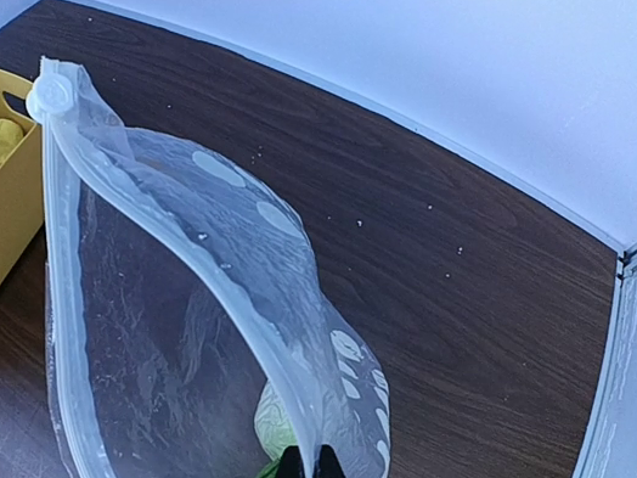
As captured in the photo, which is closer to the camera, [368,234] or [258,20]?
[368,234]

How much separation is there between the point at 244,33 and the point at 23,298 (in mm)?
450

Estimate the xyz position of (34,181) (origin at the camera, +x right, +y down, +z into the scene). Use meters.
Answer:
(-0.270, -0.055, 0.326)

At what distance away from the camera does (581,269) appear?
17.17 inches

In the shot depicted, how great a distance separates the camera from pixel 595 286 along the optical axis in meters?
0.43

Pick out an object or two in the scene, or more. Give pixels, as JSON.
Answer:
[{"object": "zip-top bag", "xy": [157, 356]}]

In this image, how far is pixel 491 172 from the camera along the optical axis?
49.1 centimetres

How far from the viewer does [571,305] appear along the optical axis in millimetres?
410

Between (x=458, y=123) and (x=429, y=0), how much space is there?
162 mm

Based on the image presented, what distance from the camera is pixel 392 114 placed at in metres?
0.51

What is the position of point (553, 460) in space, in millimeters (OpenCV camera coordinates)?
(238, 220, 326)

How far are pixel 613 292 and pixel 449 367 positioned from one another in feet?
0.86

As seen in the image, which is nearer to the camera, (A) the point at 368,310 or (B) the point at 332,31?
(A) the point at 368,310

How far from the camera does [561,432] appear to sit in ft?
1.12

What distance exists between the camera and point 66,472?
0.27 meters

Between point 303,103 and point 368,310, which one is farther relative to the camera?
point 303,103

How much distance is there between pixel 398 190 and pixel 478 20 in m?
0.21

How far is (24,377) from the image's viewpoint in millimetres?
306
